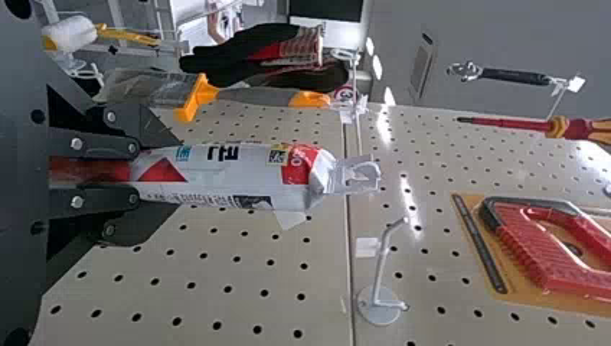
tube position in the image: (238, 178)
camera range to the surface at (484, 219) (cm): 24.0
bare white hook position in the image: (382, 312)
